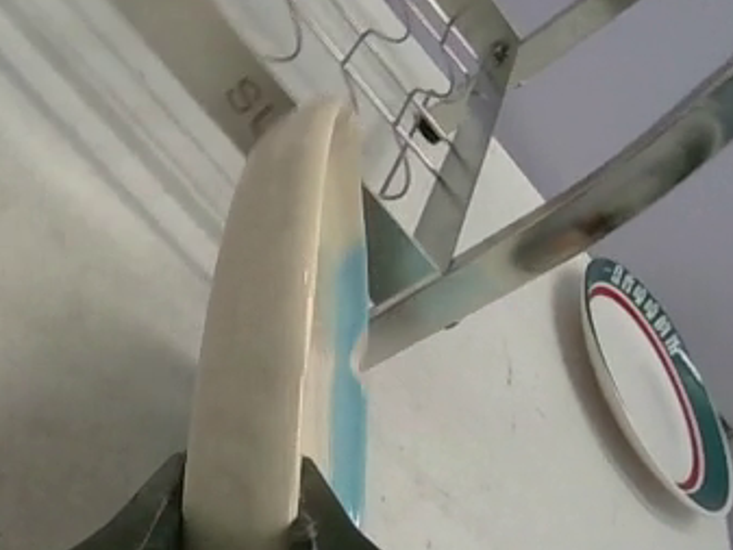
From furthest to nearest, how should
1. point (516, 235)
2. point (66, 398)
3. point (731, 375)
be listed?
point (731, 375)
point (516, 235)
point (66, 398)

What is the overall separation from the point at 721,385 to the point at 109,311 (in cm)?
64.5

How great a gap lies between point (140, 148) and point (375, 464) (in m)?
0.164

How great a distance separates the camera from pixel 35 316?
0.263 meters

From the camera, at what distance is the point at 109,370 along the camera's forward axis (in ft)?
0.902

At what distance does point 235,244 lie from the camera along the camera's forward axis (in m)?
0.137

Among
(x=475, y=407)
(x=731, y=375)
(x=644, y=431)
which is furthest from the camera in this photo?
(x=731, y=375)

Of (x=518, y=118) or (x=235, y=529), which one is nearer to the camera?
(x=235, y=529)

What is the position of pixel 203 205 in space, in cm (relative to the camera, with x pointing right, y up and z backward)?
(-6.9, 2.9, -35.9)

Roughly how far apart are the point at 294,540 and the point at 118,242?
22.7 cm

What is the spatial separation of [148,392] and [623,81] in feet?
1.596

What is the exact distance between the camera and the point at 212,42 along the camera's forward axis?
0.952 feet

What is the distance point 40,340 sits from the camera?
0.852 ft

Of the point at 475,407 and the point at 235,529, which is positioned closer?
the point at 235,529

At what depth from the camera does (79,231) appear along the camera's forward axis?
297mm

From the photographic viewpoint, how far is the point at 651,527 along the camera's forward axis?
555 millimetres

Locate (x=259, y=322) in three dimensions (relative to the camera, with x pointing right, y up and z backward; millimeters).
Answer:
(-16, -7, -126)

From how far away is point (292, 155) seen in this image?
154mm

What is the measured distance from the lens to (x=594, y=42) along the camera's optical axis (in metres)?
0.648

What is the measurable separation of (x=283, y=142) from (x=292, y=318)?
1.68 inches

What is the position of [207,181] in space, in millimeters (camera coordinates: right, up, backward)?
(-69, 40, -370)

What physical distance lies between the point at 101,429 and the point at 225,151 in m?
0.169

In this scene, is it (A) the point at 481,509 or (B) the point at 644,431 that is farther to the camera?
(B) the point at 644,431
